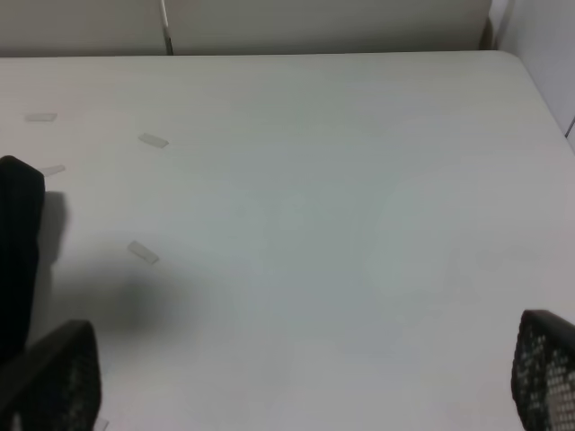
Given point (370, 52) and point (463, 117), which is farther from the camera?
point (370, 52)

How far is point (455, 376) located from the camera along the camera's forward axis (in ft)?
1.295

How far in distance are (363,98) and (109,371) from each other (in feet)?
1.273

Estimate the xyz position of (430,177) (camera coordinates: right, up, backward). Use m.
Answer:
(0.137, 0.038, -0.530)

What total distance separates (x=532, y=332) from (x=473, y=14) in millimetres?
632

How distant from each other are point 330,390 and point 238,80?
0.382 meters

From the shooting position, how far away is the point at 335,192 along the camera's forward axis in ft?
1.692

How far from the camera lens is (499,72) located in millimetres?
645

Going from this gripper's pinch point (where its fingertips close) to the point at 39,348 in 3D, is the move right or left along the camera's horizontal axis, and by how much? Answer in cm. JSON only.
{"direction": "left", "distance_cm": 4.9}

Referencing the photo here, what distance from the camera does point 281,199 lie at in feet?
1.671

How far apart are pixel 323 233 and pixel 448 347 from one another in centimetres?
14.1

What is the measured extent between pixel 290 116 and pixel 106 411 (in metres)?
0.346

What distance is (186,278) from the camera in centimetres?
45.0

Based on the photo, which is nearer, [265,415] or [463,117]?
[265,415]

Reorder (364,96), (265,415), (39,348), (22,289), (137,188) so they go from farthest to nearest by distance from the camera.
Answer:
(364,96) → (137,188) → (22,289) → (265,415) → (39,348)

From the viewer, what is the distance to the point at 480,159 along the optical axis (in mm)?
547

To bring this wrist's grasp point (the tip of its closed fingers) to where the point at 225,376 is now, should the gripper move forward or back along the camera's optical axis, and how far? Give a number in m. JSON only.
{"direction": "forward", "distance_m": 0.274}

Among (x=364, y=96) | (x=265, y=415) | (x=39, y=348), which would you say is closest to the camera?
(x=39, y=348)

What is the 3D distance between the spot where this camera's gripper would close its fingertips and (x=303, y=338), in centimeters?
30.0

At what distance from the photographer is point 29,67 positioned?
0.644 metres

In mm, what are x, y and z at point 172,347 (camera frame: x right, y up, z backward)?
(-87, -98, -409)

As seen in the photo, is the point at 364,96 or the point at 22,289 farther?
the point at 364,96

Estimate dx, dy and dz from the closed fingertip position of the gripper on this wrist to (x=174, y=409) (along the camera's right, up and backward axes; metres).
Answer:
(-0.081, -0.103, -0.259)

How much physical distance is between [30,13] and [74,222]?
0.967 feet

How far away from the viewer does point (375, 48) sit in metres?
0.693

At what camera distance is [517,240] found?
18.83 inches

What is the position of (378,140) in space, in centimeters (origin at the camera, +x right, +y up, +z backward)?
(9.2, 7.8, -56.6)
